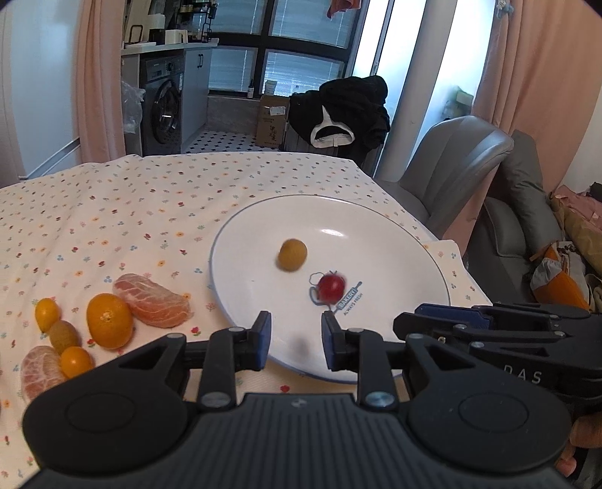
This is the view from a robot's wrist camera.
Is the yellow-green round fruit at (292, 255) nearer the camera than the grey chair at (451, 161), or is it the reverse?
the yellow-green round fruit
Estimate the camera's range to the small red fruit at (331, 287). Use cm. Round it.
around 22 centimetres
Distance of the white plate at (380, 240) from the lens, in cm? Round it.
around 29 centimetres
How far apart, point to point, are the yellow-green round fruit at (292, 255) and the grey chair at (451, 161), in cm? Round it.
around 98 centimetres
